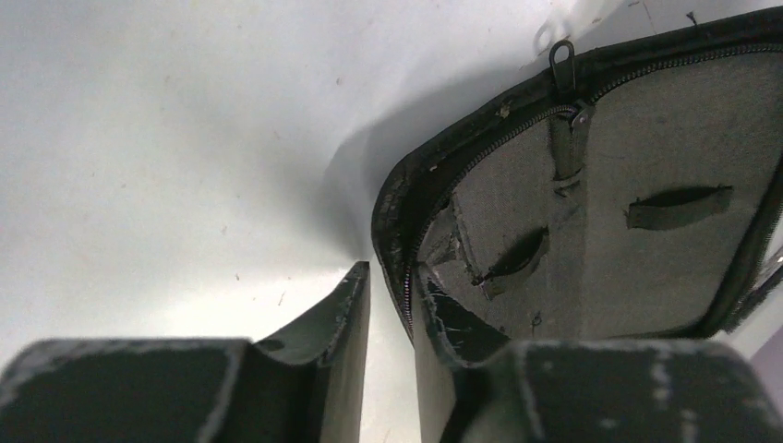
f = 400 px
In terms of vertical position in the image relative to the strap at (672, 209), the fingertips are further down.
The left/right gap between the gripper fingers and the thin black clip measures 64 millimetres right.
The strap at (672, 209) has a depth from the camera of 188 millimetres.
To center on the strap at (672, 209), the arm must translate right.
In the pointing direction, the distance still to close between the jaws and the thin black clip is 55 millimetres.
